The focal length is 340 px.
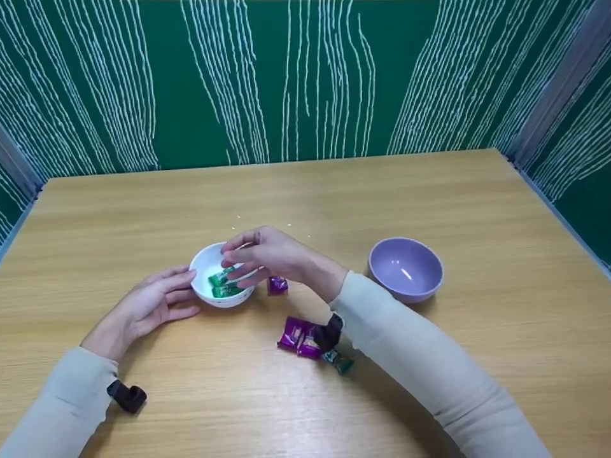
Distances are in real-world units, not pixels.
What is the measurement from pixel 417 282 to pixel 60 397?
0.515 m

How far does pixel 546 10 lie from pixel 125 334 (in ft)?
2.963

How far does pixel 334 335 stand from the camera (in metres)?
0.444

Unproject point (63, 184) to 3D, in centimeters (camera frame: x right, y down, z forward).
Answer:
(-58.1, -10.8, 74.5)

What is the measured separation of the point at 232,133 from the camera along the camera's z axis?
2.466ft

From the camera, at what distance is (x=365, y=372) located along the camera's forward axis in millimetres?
491

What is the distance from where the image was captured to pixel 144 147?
2.443ft

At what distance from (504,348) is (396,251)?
0.204m

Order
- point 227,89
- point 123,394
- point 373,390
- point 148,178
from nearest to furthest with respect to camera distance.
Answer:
point 123,394, point 373,390, point 227,89, point 148,178

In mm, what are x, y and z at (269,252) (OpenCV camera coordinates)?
(-50, 32, 456)

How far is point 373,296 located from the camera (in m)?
0.422

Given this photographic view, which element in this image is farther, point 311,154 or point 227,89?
point 311,154

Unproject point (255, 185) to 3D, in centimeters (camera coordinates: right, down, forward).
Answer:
(-11.7, -10.0, 76.8)

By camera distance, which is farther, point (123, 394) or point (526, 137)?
point (526, 137)

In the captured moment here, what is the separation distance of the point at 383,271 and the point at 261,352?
234 mm

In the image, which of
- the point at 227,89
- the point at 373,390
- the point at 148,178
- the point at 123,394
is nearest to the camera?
the point at 123,394

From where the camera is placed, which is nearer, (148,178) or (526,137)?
(148,178)

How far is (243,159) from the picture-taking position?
806mm

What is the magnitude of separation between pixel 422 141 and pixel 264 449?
28.80 inches

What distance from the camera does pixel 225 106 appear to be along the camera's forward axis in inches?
27.65

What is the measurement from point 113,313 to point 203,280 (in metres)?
0.162

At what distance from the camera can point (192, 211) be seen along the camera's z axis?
2.294ft

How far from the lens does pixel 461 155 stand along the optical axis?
2.846 feet
